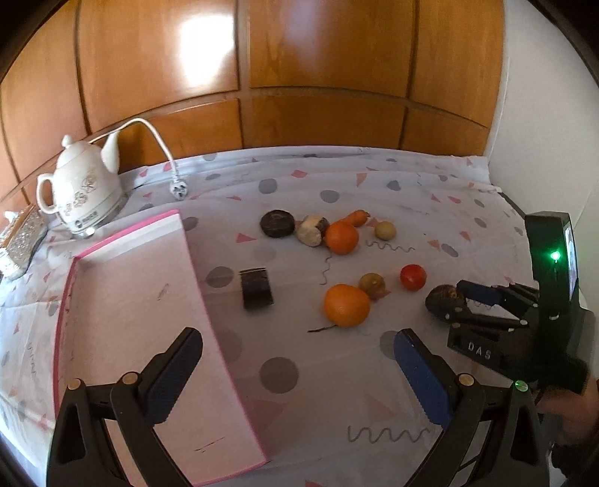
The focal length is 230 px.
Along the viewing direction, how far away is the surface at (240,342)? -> 18.1 cm
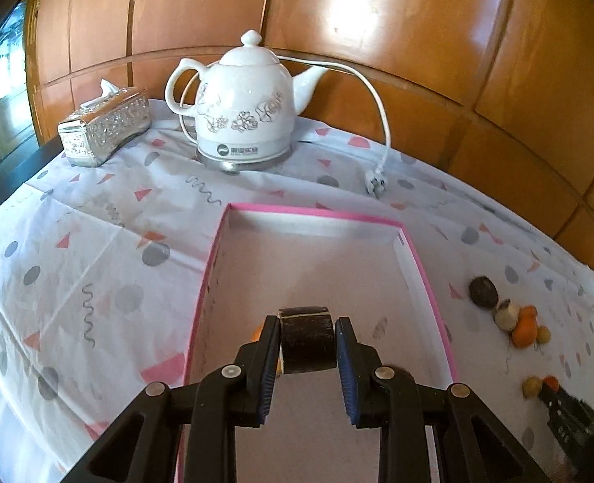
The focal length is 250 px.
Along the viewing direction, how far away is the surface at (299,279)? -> 21.9 cm
